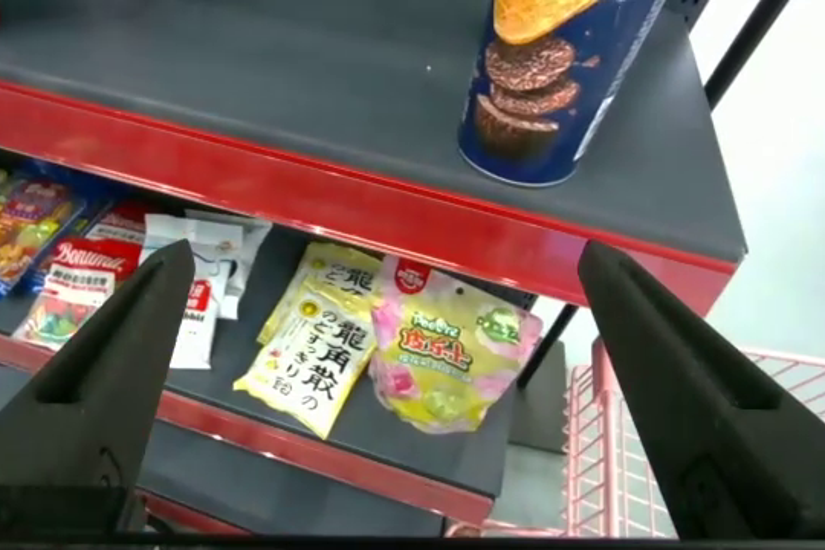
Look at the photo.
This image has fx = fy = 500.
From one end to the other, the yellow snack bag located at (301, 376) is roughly 18.2 cm.
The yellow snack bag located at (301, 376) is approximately 12.3 cm in width.
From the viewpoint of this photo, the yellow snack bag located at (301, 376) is 64.9 cm away.
